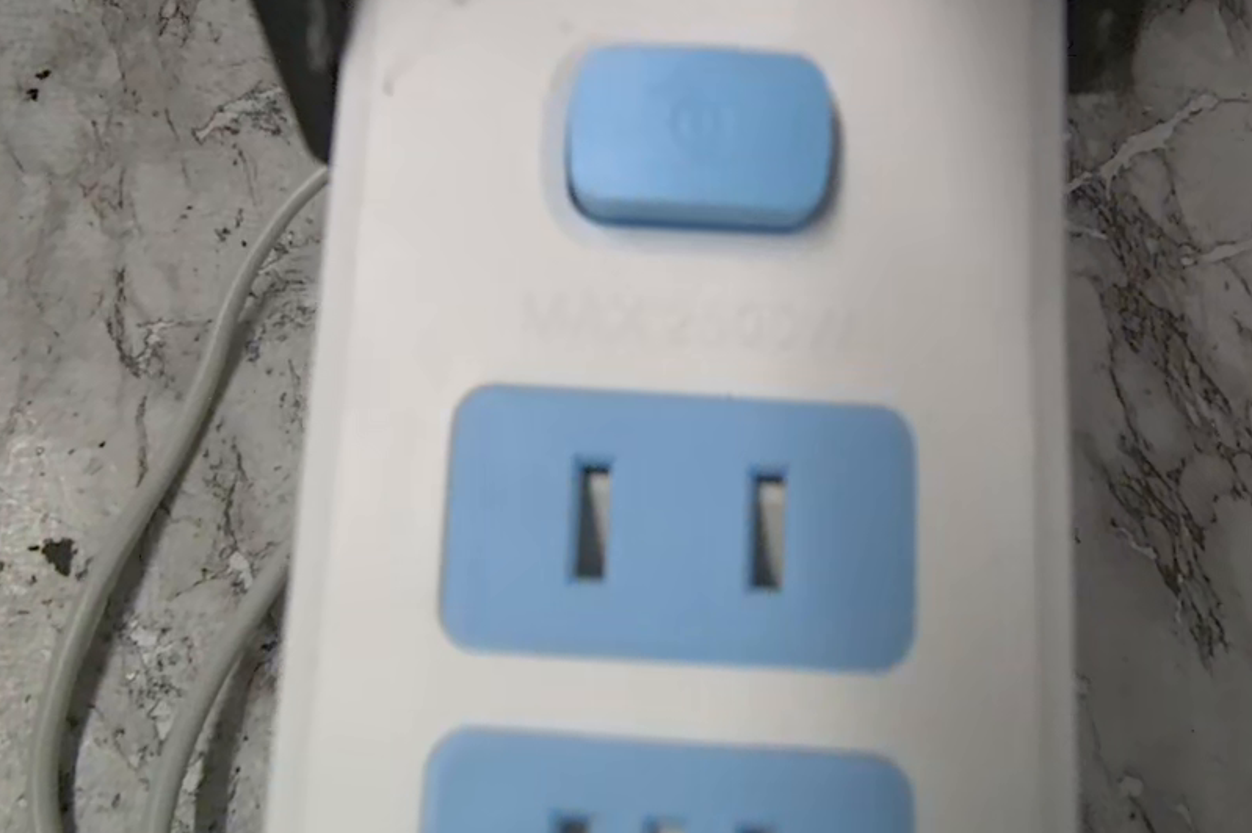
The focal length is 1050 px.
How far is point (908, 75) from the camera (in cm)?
8.0
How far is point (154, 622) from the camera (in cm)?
27.4
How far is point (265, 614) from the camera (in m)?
0.27
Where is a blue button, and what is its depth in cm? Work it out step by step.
Pixel: (696, 132)
Edge pixels: (567, 131), (834, 144)
Apparent size = sqrt((834 - 567)**2 + (144 - 131)**2) = 267 px
True size ~ 2.0 cm
Depth = focal length * true size / apparent size = 1050 * 2.0 / 267 = 7.9 cm
